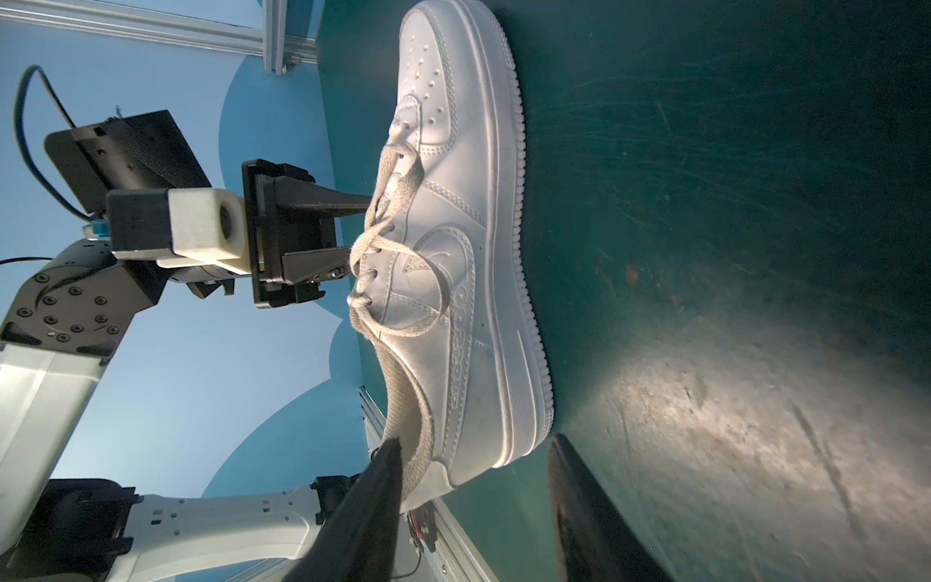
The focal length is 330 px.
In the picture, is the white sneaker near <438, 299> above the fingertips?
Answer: Yep
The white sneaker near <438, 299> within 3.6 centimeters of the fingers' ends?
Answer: Nope
